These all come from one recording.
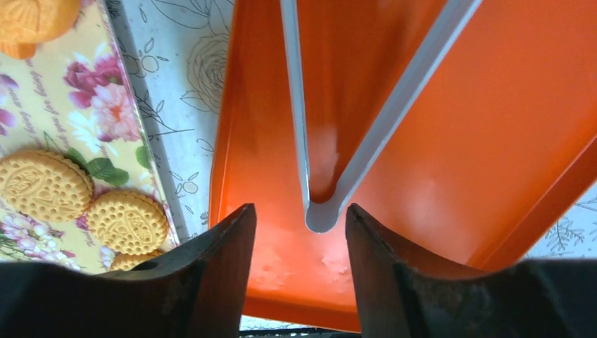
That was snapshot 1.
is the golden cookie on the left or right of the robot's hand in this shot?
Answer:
Left
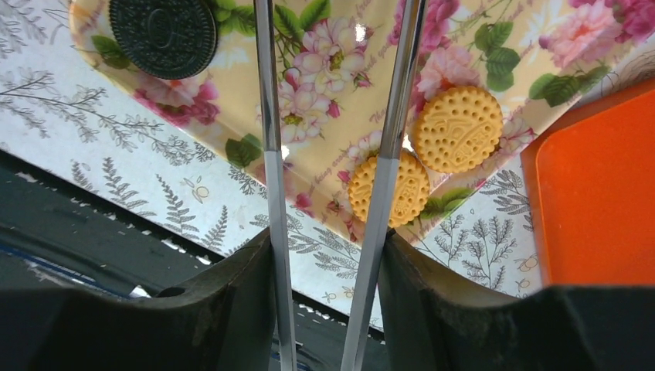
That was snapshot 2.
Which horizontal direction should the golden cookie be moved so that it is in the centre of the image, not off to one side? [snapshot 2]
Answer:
Left
